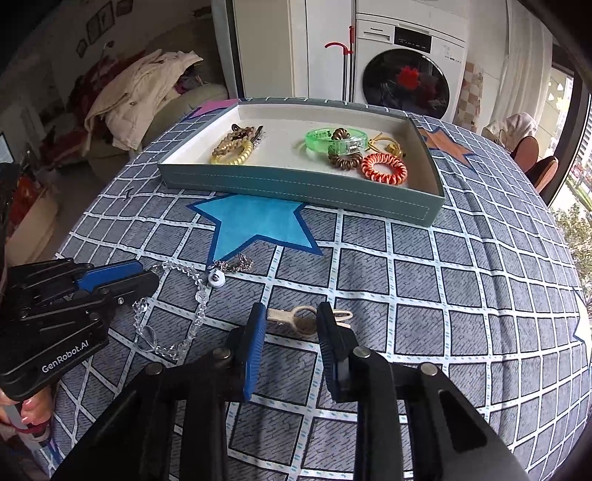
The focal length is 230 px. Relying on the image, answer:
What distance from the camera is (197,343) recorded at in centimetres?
13.3

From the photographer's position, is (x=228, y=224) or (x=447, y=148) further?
(x=447, y=148)

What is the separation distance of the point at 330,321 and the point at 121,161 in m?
1.32

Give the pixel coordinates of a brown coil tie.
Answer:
[343,158]

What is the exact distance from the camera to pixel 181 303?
5.95 inches

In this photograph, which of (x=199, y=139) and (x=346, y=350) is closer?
(x=346, y=350)

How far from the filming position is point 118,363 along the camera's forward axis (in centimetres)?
12.0

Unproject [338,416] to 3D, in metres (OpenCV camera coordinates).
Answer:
(0.028, 0.093, 0.103)

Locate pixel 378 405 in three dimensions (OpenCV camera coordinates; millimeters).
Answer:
(25, 43, 50)

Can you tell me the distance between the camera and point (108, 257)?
0.18 m

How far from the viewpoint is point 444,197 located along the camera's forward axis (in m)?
0.15

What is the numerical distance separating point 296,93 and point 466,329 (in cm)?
114.0

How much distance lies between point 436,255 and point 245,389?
17.6 cm

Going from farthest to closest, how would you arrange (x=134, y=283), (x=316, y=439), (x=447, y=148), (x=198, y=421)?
(x=447, y=148)
(x=134, y=283)
(x=316, y=439)
(x=198, y=421)

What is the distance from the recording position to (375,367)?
0.07m

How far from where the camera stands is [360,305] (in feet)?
0.47

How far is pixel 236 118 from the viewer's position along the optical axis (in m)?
0.34

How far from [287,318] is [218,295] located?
0.189 ft

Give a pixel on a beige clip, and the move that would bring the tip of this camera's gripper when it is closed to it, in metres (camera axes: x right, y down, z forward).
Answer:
(296, 318), offset (0.002, 0.000, -0.003)
